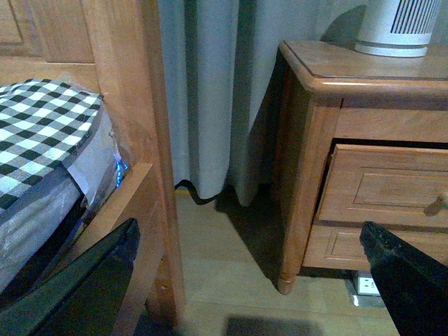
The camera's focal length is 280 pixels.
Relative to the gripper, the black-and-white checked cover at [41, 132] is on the left.
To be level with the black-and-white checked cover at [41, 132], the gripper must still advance 14.6 cm.
